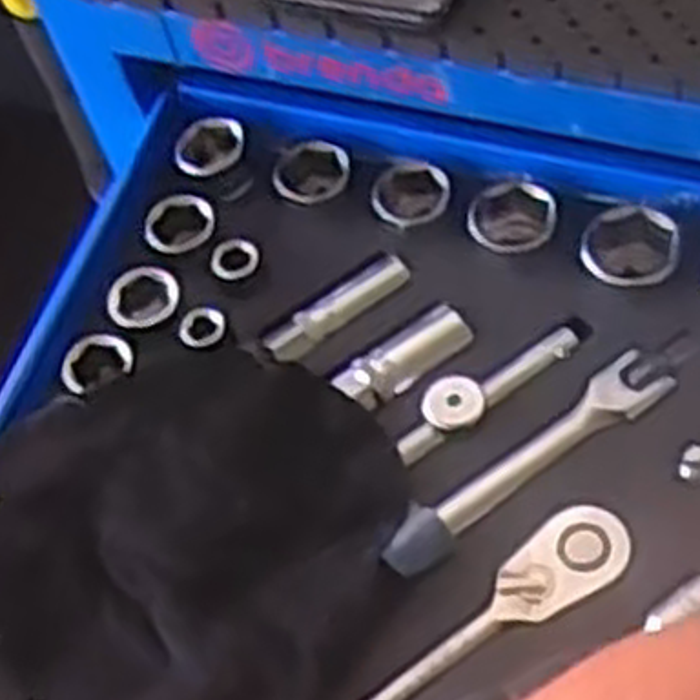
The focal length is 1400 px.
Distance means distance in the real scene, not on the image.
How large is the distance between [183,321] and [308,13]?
0.126 m

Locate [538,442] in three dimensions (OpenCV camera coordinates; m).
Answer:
(0.070, 0.034, 0.518)

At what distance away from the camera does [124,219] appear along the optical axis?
0.583 meters

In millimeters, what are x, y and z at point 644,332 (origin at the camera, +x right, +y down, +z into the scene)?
(113, -7, 534)

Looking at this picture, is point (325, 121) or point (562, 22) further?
point (325, 121)

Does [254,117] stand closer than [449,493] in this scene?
No

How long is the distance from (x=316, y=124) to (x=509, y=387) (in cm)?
14.7

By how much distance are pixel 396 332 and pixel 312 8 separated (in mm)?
124

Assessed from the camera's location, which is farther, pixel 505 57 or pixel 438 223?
pixel 438 223

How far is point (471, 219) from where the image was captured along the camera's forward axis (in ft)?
1.858

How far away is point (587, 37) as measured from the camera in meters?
0.515

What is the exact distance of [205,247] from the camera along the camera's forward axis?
577 millimetres

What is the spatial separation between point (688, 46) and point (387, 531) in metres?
0.204

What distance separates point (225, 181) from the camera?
59.7cm

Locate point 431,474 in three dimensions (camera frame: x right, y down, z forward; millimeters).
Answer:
(30, 46, 515)

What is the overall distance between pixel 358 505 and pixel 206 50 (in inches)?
7.73

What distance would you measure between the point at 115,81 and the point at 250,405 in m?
0.157

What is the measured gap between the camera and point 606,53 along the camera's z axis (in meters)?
0.510

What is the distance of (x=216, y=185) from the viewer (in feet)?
1.952

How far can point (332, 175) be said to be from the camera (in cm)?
58.9

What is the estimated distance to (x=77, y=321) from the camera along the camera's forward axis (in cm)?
56.1
